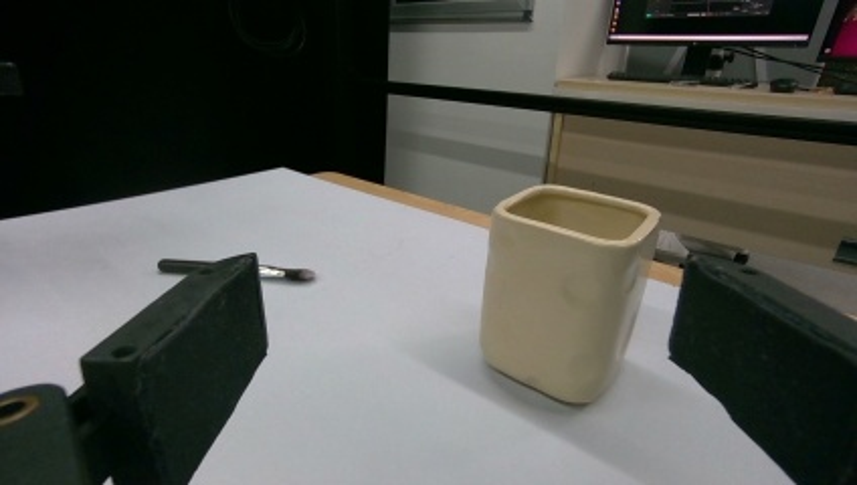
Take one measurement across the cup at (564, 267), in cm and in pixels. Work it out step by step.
Physical size: about 12.9 cm
Opposite edges: (537, 391), (582, 190)
Apparent size = sqrt((582 - 537)^2 + (391 - 190)^2) = 206 px
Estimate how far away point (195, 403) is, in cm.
6.8
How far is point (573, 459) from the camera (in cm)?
22.0
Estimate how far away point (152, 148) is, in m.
1.243
